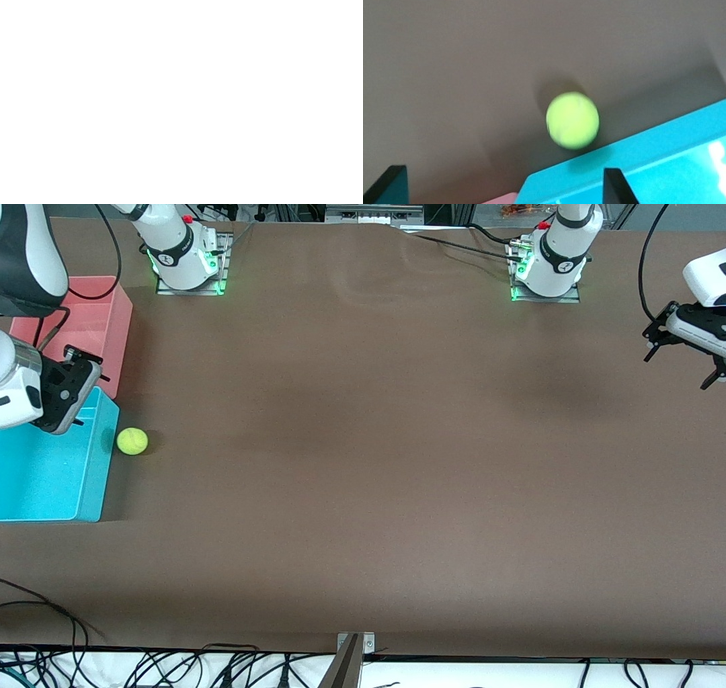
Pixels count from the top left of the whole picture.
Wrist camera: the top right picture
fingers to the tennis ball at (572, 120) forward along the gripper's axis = 25 cm
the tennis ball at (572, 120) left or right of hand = right
